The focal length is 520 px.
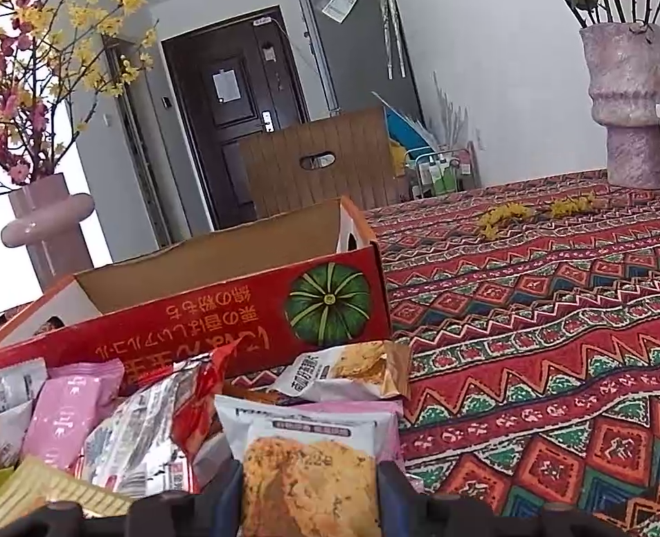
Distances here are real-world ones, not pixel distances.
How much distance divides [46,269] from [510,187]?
0.70 m

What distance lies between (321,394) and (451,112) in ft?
7.39

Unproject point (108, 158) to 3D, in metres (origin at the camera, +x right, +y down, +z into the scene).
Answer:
(-1.418, -0.757, 3.091)

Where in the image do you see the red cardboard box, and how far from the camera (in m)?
[199,330], 0.335 m

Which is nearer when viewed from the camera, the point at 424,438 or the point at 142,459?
the point at 142,459

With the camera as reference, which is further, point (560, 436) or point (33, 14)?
point (33, 14)

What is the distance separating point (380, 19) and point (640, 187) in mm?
2718

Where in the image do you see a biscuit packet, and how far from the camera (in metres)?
(309, 496), 0.119 metres

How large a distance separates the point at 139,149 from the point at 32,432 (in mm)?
3722

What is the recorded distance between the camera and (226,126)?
4.83 m

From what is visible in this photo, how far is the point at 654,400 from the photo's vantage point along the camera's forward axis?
0.704 ft

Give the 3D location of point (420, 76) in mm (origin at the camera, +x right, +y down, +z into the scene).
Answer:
(528, -1143, 2866)

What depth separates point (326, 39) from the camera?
2.99 meters

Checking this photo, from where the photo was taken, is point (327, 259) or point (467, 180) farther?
point (467, 180)

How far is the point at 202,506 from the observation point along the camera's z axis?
3.59 inches

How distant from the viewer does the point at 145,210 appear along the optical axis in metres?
3.52

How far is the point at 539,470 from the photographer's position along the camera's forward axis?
195 mm

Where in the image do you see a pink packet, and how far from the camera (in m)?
(70, 420), 0.271 m

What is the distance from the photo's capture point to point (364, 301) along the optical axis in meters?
0.34

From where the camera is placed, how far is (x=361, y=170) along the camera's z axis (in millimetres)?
1330
